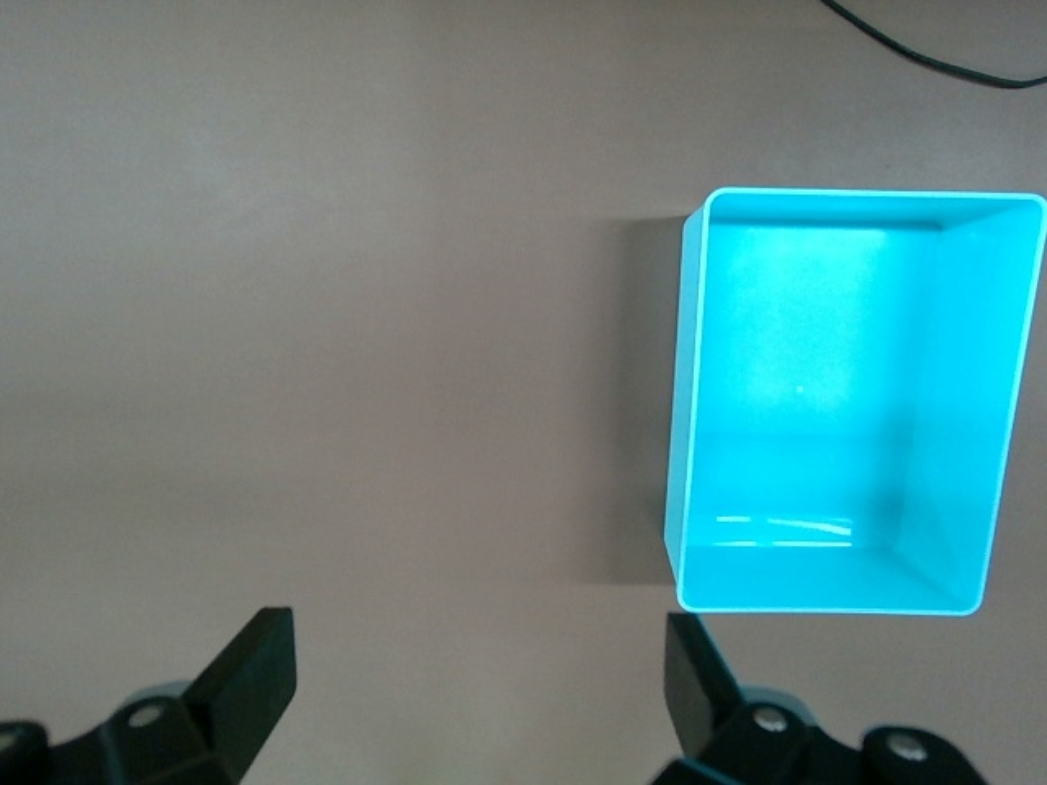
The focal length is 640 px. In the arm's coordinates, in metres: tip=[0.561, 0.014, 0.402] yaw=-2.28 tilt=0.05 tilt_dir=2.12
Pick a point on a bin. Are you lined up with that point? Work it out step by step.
Bin: at (687, 409)
Spot straight below the gripper: (518, 386)
Offset right in the picture ~ 0.132 m
Offset up in the picture ~ -0.008 m
Picture right, in the arm's axes = (cos(yaw), sin(yaw)) = (cos(-2.28), sin(-2.28)) = (-0.651, -0.759)
Picture up, in the arm's axes = (-sin(yaw), cos(yaw)) = (0.759, -0.651)
Move = offset right * picture right + offset up * picture up = 0.132 * (-0.651, -0.759) + (-0.008) * (0.759, -0.651) = (-0.092, -0.095) m
Target = tip + move = (0.561, 0.014) + (-0.092, -0.095) = (0.469, -0.081) m
Distance to move = sqrt((-0.092)**2 + (-0.095)**2) = 0.132 m
Lined up (within 0.02 m)? 0.132 >= 0.02, so no
